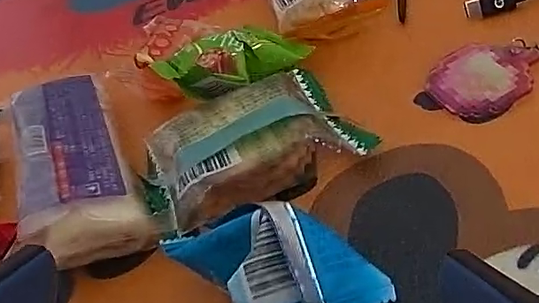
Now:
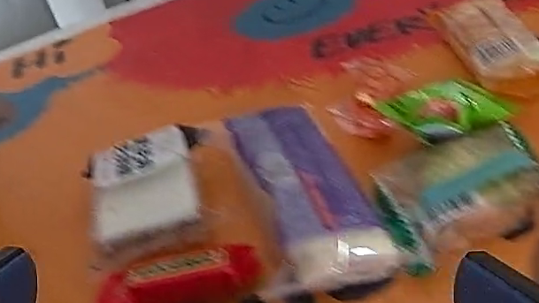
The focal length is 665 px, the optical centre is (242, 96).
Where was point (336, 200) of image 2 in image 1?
[82, 169]
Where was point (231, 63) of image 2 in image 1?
[57, 40]
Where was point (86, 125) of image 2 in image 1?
out of view
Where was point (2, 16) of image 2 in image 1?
out of view
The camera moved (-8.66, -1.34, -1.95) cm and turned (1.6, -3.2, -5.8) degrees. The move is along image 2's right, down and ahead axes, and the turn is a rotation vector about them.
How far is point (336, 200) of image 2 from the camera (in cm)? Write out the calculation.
Same point in image 1: (82, 169)
Lens distortion: small
With the camera's turn undone = (82, 169) rotated by (-1.6, 3.2, 5.8) degrees = (113, 172)
Disparity in x = 113 - 336 = -223 px
Pixels from centre = 113 - 242 = -129 px
Depth = (focal length * move right - pixels from centre * move ahead) / disparity = (665 * (-8.66) - (-129) * (-1.95)) / (-223) = (-5758.9 - 251.55) / (-223) = -6010.45 / (-223) = 27.0 cm
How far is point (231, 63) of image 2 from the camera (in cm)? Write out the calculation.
Same point in image 1: (57, 40)
Lens distortion: too large to triangulate
Depth ~ 44.9 cm
